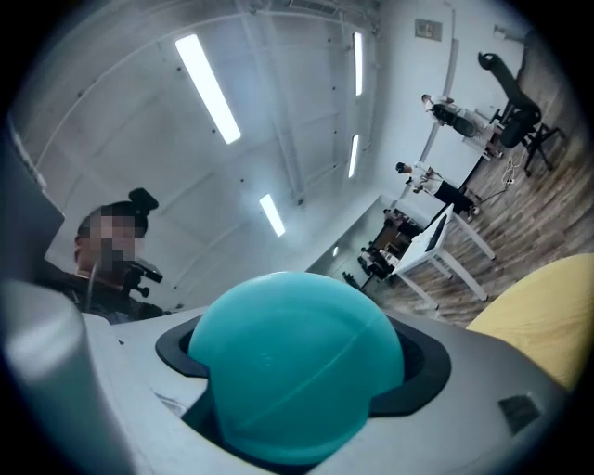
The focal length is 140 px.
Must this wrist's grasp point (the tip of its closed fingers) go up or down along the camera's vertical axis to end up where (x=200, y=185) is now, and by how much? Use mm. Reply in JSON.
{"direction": "up", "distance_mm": 1071}

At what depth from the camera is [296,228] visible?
16.252 feet

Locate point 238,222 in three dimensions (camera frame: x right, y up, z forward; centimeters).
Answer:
(-147.8, 39.2, 349.3)

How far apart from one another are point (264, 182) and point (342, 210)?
10.034 feet

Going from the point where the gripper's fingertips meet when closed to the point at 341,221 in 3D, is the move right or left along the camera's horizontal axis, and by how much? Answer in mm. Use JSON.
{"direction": "right", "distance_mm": 1636}

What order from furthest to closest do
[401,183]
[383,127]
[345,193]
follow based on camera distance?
[345,193] → [401,183] → [383,127]

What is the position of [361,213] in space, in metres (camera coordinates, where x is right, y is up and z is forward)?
(2.433, 0.857, 4.811)

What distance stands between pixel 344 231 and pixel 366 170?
2.72 metres

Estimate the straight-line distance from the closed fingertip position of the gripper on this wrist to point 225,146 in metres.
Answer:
2.96

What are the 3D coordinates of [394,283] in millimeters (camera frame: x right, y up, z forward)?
(3071, -1420, 3667)

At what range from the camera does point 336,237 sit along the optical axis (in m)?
4.57

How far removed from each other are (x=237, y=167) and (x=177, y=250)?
7.779 feet

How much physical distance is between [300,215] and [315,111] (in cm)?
307.7

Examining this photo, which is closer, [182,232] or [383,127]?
[182,232]

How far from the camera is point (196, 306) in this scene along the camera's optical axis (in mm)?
3949

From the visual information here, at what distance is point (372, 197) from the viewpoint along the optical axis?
5.06 meters

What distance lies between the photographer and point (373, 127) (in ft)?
11.45

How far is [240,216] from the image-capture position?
343.6 cm

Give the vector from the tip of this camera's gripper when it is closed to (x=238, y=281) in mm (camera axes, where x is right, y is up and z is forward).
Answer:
(-1880, -1446, 4337)

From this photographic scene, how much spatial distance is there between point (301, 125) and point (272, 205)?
1937 millimetres

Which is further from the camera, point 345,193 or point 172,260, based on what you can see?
point 345,193

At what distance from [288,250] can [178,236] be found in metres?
3.11

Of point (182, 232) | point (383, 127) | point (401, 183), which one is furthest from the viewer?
point (401, 183)

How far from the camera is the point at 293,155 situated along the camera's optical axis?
291.1 centimetres

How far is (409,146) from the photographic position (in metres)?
3.03

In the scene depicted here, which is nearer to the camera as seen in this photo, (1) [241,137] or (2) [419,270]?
(1) [241,137]

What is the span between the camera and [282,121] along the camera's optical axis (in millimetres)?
2252
